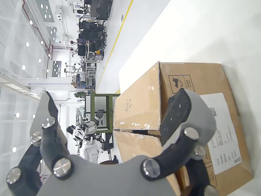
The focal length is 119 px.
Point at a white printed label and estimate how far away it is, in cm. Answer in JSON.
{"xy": [223, 138], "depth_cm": 20.0}
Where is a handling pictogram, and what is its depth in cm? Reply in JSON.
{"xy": [180, 83], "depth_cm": 21.4}
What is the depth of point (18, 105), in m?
4.967
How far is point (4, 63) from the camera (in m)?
4.113
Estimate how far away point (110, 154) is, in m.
3.616
